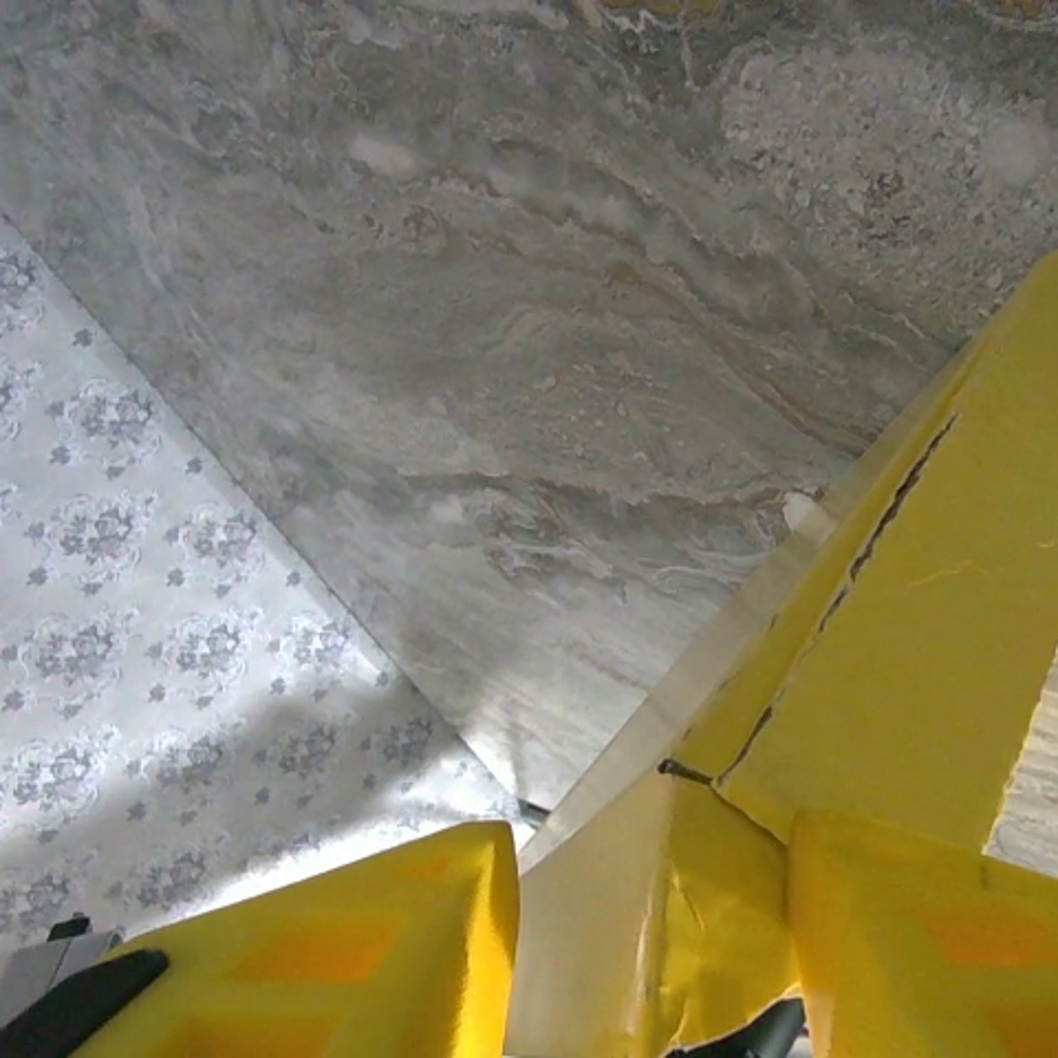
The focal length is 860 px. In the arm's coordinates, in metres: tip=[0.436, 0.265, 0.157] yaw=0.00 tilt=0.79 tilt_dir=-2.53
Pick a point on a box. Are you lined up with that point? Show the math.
Box: at (909, 640)
Spot straight below the gripper: (711, 786)
Error right in the image: about 0.008 m
Error up in the image: about -0.008 m, after correcting for the viewing angle (in raw pixels, the point is above the landing spot)
Image right, in the arm's axes = (cos(yaw), sin(yaw)) = (cos(0.00), sin(0.00)) = (1.000, 0.000)
Image up, in the arm's axes = (-sin(yaw), cos(yaw)) = (0.000, 1.000)
Move = error right * image right + error up * image up = 0.008 * (1.000, 0.000) + (-0.008) * (0.000, 1.000) = (0.008, -0.008) m
Goal = tip + move = (0.436, 0.265) + (0.008, -0.008) = (0.444, 0.257) m
Length of the move = sqrt(0.008^2 + (-0.008)^2) = 0.011 m
Lined up (within 0.02 m)? 0.011 < 0.02, so yes
